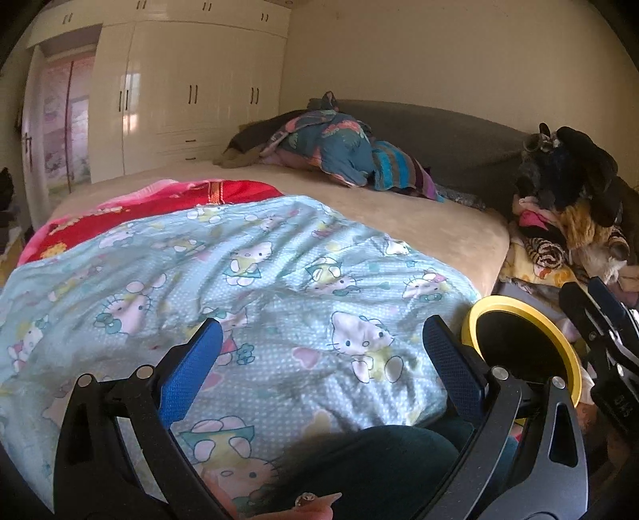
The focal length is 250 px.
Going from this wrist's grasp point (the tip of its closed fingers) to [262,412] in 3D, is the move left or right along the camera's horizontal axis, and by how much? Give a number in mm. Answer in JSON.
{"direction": "left", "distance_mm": 52}

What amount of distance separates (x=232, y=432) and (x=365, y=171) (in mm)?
1232

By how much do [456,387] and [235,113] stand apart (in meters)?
3.163

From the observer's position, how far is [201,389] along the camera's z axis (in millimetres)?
192

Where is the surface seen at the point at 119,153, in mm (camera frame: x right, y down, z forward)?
(-2044, -1031, 1720)

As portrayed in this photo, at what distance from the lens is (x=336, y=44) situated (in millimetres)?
1960

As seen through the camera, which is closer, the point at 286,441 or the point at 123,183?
the point at 286,441

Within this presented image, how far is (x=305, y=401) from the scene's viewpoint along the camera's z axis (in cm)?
20.7

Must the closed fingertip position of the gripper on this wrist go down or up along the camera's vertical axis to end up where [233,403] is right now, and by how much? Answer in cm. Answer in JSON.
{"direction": "down", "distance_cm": 10.3}

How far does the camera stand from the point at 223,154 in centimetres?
156.8

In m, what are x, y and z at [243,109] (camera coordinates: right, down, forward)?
(-0.936, -1.766, 2.529)

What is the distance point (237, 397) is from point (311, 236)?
402 millimetres

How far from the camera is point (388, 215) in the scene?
871 millimetres

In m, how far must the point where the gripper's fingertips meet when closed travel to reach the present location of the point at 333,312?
0.194

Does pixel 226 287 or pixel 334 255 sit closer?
pixel 226 287

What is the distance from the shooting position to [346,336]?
0.999 feet

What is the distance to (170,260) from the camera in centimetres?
38.9

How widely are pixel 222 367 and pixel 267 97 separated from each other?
3293 mm

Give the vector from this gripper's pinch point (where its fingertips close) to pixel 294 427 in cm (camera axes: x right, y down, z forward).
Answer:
(-2.2, 12.2, 5.2)

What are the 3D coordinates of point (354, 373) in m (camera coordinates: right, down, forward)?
(0.037, 0.130, 0.244)

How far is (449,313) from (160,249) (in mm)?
543

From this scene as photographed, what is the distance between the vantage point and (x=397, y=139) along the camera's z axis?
5.535 feet

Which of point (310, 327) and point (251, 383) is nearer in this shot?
point (251, 383)

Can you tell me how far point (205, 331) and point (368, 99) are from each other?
97.07 inches

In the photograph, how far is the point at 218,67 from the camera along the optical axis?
2.027m

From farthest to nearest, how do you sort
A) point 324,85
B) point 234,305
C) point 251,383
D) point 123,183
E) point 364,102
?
point 324,85
point 364,102
point 123,183
point 234,305
point 251,383

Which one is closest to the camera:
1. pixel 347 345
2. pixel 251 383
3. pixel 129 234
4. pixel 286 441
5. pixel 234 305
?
pixel 286 441
